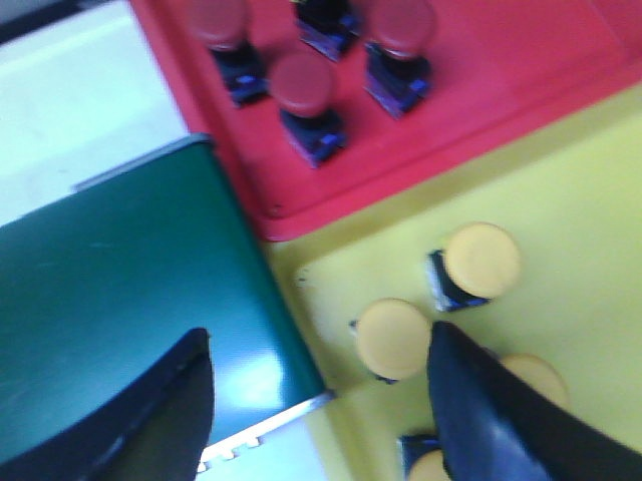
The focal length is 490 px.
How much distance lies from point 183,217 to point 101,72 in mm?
179

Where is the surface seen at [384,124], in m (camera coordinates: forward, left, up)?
(0.351, -0.048, 0.074)

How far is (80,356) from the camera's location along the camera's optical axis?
250 mm

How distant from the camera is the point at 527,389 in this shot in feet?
0.28

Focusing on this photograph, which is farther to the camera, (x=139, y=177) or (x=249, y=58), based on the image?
(x=249, y=58)

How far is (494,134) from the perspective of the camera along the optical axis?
314mm

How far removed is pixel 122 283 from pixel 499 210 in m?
0.24

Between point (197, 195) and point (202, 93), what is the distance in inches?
4.41

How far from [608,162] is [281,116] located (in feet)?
0.73

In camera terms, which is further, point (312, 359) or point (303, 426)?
point (303, 426)

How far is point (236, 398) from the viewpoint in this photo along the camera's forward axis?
0.24 metres

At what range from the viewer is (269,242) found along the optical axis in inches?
11.89

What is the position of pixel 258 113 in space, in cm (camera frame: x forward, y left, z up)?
(35.7, 4.3, 8.3)

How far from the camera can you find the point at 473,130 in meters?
0.35

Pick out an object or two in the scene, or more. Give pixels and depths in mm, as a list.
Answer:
- red tray (502, 91): 353 mm
- green belt (121, 291): 258 mm
- yellow tray (583, 200): 332 mm

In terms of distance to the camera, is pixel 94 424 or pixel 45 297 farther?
pixel 45 297

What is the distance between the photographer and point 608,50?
1.168ft

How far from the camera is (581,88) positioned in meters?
0.32
